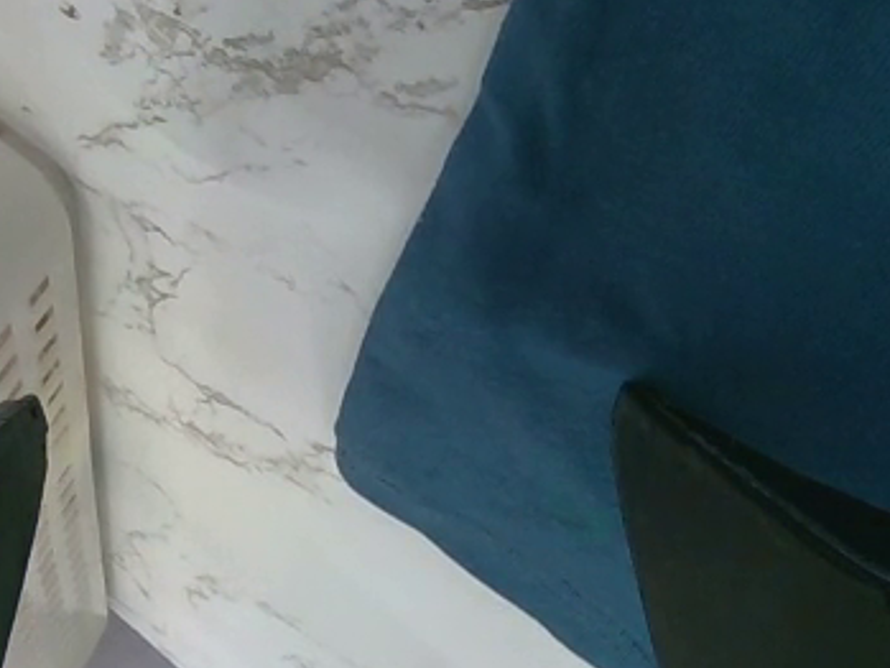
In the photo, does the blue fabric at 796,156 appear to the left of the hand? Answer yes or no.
no
